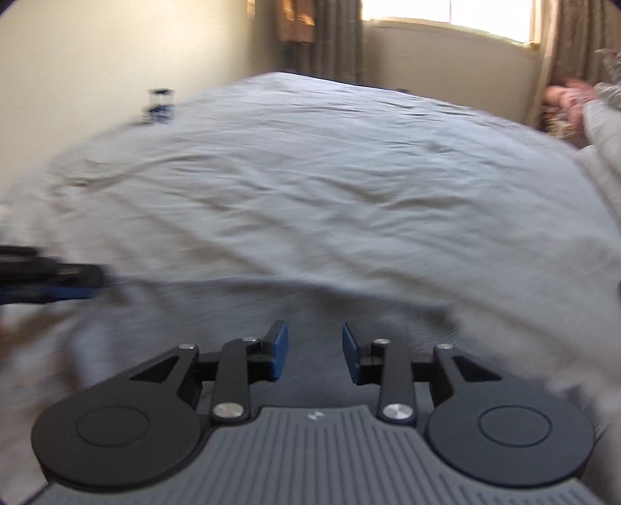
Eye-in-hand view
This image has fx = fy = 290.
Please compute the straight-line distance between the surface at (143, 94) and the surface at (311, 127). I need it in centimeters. ~136.2 cm
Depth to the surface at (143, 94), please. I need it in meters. ~1.252 m
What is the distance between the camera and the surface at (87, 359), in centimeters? ~16.7 cm
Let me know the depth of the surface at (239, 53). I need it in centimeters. ~167.4 cm
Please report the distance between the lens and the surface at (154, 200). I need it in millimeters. ~345 mm
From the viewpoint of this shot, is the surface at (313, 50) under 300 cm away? yes
